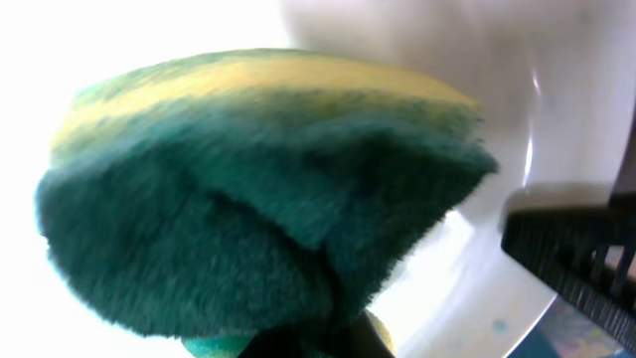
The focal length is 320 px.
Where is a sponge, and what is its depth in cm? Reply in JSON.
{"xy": [248, 199], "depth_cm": 7.2}
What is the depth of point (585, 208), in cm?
9.0
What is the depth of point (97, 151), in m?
0.067
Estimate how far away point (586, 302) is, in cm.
9.2
